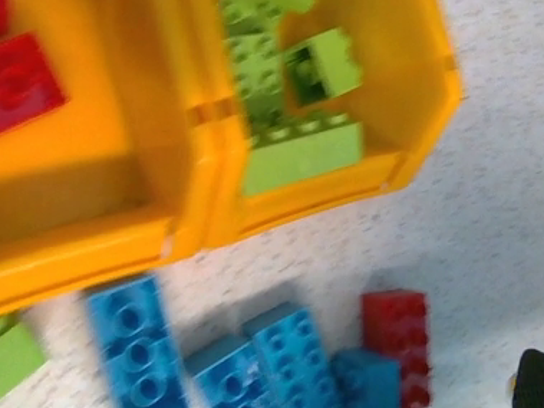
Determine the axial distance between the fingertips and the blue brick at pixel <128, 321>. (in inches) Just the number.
4.7
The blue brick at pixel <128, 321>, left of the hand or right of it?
left
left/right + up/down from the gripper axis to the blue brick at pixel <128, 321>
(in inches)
left: 2.1; down: 3.6
